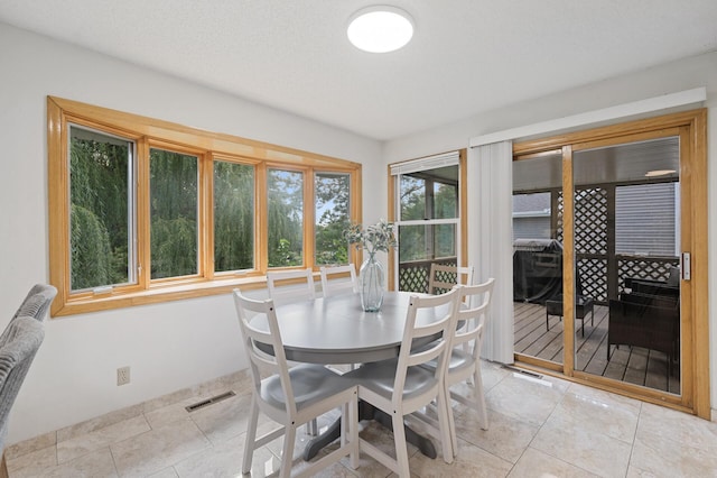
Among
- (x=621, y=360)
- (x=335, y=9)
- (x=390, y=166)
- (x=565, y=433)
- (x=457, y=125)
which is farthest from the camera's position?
(x=390, y=166)

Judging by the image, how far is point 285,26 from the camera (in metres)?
1.86

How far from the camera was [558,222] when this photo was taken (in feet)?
9.55

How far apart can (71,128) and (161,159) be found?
2.04 ft

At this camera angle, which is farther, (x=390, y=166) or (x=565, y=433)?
(x=390, y=166)

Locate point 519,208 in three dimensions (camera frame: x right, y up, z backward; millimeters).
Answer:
(1560, 299, -3100)

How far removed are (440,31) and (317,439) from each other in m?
2.53

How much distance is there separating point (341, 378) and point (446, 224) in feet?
7.89

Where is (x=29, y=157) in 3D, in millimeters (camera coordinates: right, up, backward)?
(-1959, 484, -1903)

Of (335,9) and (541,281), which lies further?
(541,281)

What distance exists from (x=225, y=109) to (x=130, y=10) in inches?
40.5

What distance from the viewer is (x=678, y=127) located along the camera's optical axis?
7.66ft

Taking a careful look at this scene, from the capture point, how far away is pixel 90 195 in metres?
2.29

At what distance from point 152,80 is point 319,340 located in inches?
89.2

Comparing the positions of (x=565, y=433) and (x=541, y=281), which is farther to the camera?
(x=541, y=281)

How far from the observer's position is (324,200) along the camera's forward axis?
388 cm

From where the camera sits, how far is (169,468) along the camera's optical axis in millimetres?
1769

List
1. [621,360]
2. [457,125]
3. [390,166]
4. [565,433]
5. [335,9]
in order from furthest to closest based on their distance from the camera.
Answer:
[390,166]
[457,125]
[621,360]
[565,433]
[335,9]

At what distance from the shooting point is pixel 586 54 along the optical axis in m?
2.18

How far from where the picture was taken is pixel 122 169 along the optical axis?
2498 millimetres

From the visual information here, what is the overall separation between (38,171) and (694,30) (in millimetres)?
4063

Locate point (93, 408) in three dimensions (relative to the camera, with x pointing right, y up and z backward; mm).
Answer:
(-1751, -1122, -2111)

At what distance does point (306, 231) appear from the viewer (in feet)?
12.2
